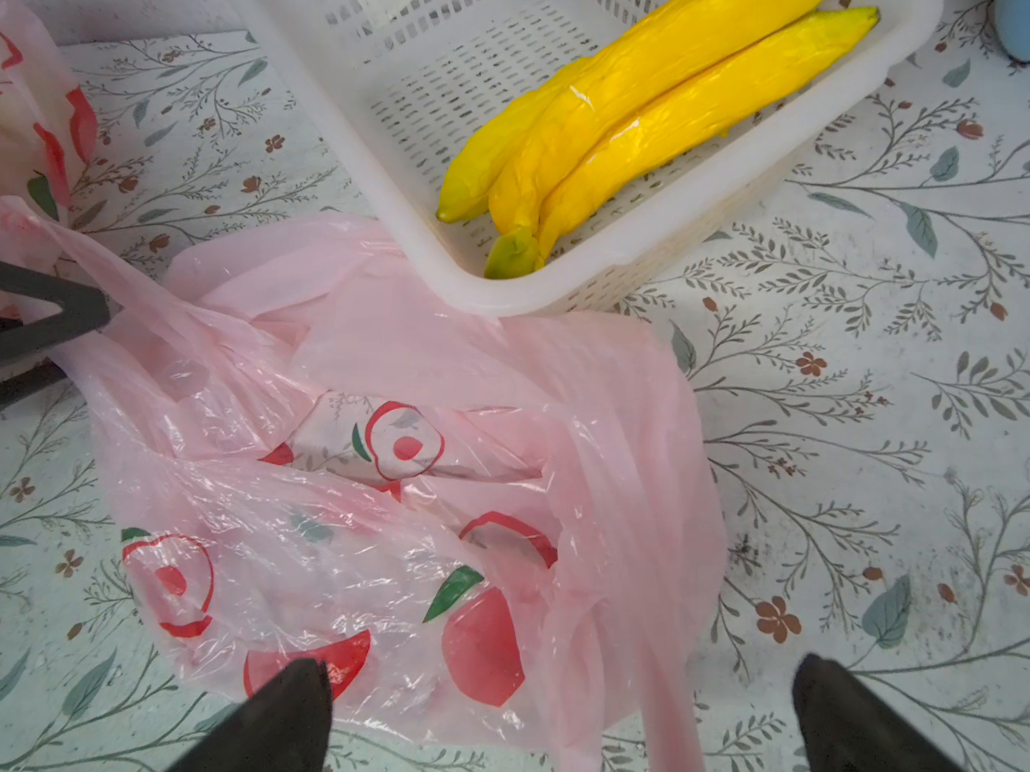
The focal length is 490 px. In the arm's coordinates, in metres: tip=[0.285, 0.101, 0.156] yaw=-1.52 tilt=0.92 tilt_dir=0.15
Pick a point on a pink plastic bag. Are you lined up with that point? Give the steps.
Pink plastic bag: at (411, 489)
Going straight down, the gripper lands at: (607, 677)
Error right in the picture ≈ -0.104 m
Error up in the picture ≈ 0.083 m
Picture right, in the arm's axes = (cos(yaw), sin(yaw)) = (cos(-1.52), sin(-1.52)) = (0.051, -0.999)
Picture up, in the arm's axes = (-sin(yaw), cos(yaw)) = (0.999, 0.051)
Move = error right × picture right + error up × picture up = -0.104 × (0.051, -0.999) + 0.083 × (0.999, 0.051) = (0.078, 0.108) m
Goal = tip + move = (0.285, 0.101) + (0.078, 0.108) = (0.363, 0.209) m
Distance to move = √(0.078² + 0.108²) = 0.133 m
Lined up (within 0.02 m)? 0.133 ≥ 0.02, so no
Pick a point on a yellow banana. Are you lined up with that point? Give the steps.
Yellow banana: at (495, 143)
Going straight down, the gripper lands at: (607, 677)
Error right in the picture ≈ -0.060 m
Error up in the picture ≈ 0.275 m
Picture right, in the arm's axes = (cos(yaw), sin(yaw)) = (cos(-1.52), sin(-1.52)) = (0.051, -0.999)
Picture up, in the arm's axes = (-sin(yaw), cos(yaw)) = (0.999, 0.051)
Move = error right × picture right + error up × picture up = -0.060 × (0.051, -0.999) + 0.275 × (0.999, 0.051) = (0.272, 0.074) m
Goal = tip + move = (0.285, 0.101) + (0.272, 0.074) = (0.557, 0.175) m
Distance to move = √(0.272² + 0.074²) = 0.282 m
Lined up (within 0.02 m)? 0.282 ≥ 0.02, so no
